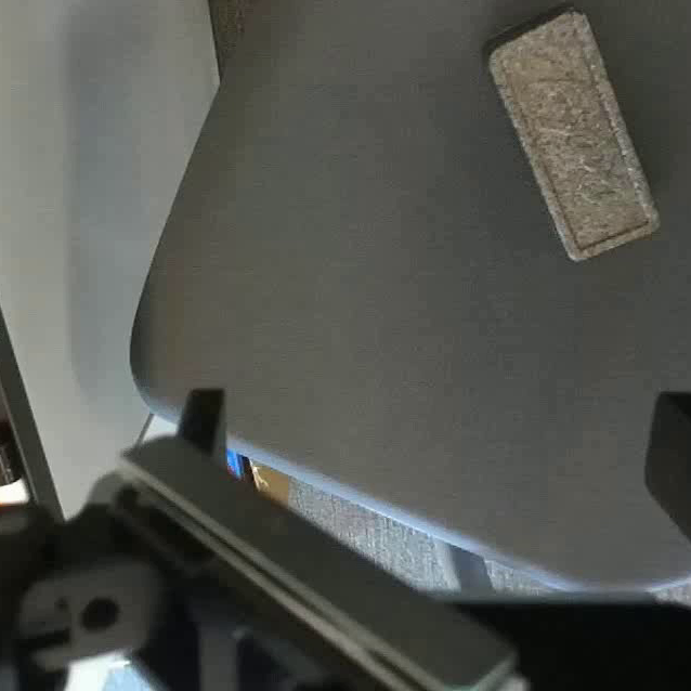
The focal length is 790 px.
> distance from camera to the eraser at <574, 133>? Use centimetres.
43.3 centimetres
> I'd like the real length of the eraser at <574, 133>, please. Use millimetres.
137 millimetres
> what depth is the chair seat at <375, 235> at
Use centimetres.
48.3 centimetres
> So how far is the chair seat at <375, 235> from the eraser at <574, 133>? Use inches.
4.9 inches
